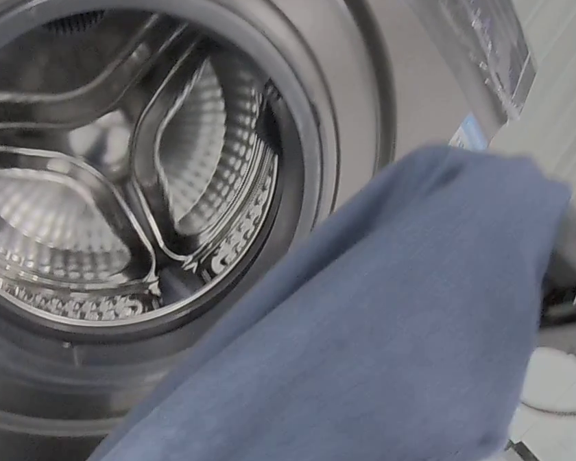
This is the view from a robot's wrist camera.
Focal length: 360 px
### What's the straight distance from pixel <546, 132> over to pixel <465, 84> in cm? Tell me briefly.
They're about 151.5 cm apart.

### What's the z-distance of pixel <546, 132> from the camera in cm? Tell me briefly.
Somewhere near 146.0 cm.

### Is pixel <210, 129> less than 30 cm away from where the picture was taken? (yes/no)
no

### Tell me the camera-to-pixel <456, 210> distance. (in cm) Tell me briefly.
Somewhere near 12.1 cm.

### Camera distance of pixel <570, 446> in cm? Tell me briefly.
Looks like 162.7 cm.

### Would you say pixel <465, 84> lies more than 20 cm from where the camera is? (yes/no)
yes

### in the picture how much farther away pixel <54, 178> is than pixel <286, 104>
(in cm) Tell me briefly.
by 18.6 cm

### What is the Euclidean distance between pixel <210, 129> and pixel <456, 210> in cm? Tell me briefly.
Around 50.8 cm, point to point.

